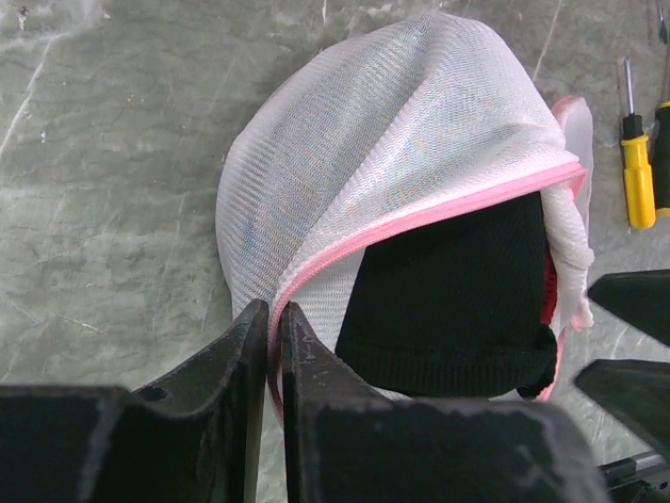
Give the depth of the surface at <146, 47> relative to the camera.
A) 0.114 meters B) 0.194 meters C) 0.067 meters
B
Estimate the extra distance from the camera to the surface at <614, 236> compared with the surface at <551, 95>.
A) 0.013 meters B) 0.028 meters C) 0.129 meters D) 0.060 meters
D
Tell me how far into the scene the surface at <414, 90> sits, measured from the camera.
A) 0.172 meters B) 0.060 meters C) 0.035 meters D) 0.101 meters
A
Range to the surface at <38, 102>?
A) 0.171 meters B) 0.107 meters
A
What is the distance between the surface at <146, 47> and the surface at <614, 236>, measured point to point?
A) 0.404 meters B) 1.268 meters C) 0.716 meters D) 2.247 meters
A
Could you tell me how far apart the surface at <38, 102> and the surface at <411, 209> really are?
A) 0.075 meters B) 0.150 meters
B
Work out how far the surface at <3, 222> is from the camera's viewpoint.
A) 0.243 meters B) 0.166 meters
B
What's the camera's distance to the surface at <411, 209>?
A) 0.146 meters B) 0.251 meters
A
